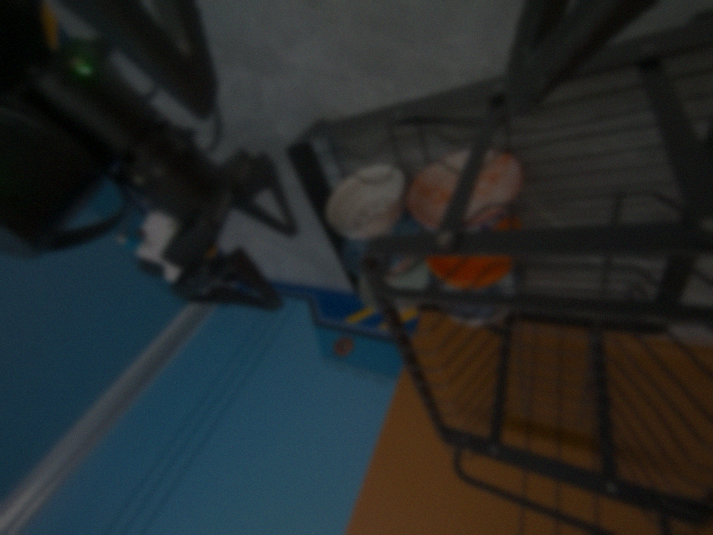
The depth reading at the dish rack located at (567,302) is 11 centimeters.
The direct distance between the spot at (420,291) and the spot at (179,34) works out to 12 centimeters.
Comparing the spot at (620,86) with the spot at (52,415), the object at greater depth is the spot at (52,415).
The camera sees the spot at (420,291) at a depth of 14 centimeters.
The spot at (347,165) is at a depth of 44 centimeters.
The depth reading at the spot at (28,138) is 16 centimeters.
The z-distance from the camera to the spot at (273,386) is 60 centimeters.
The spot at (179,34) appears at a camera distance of 8 centimeters.
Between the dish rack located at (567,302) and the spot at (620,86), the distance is 28 centimeters.
